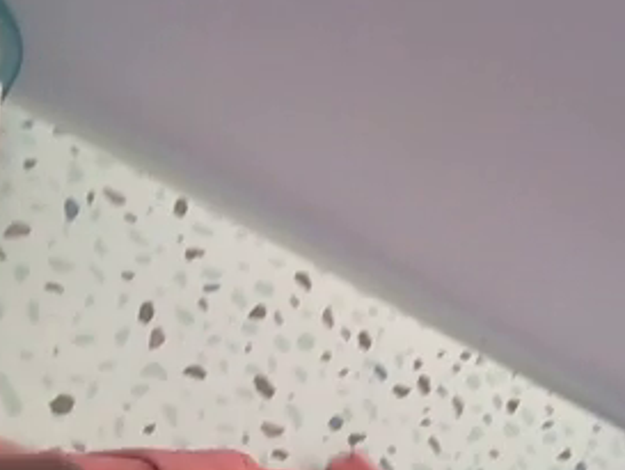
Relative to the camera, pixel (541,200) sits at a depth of 78 cm.
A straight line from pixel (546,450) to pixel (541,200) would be 26 cm long.
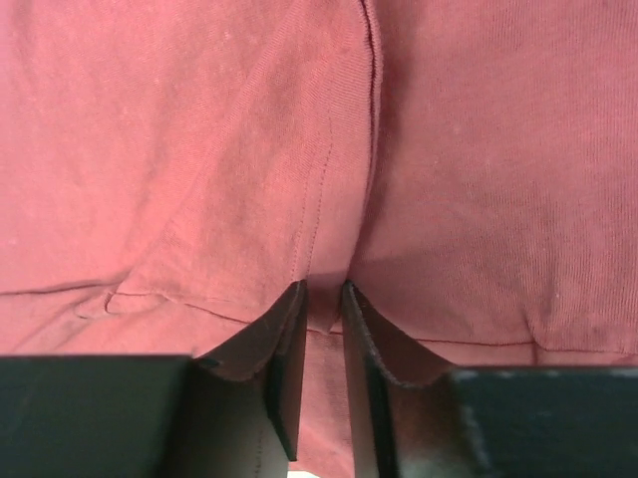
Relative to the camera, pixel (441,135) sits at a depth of 12 cm.
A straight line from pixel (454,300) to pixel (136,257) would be 14 cm long.
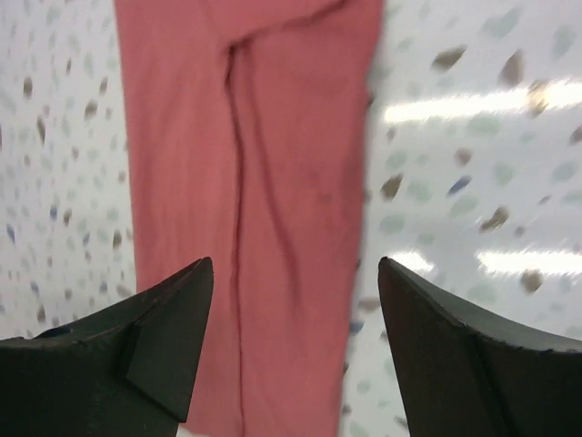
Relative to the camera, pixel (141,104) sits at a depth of 33 cm.
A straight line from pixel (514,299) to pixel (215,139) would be 26 cm long.
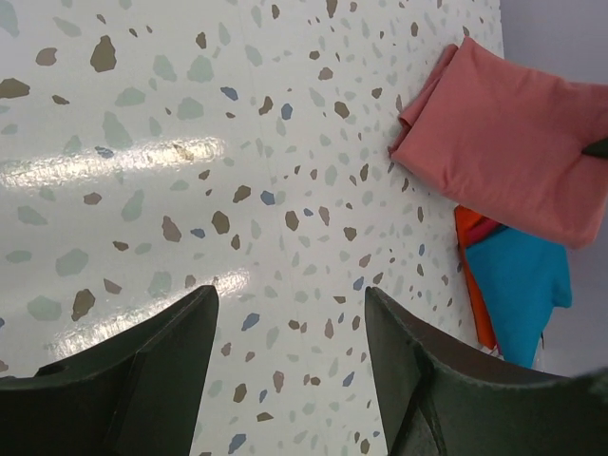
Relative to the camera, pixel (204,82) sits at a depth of 29 cm.
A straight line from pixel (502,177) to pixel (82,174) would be 41 cm long.
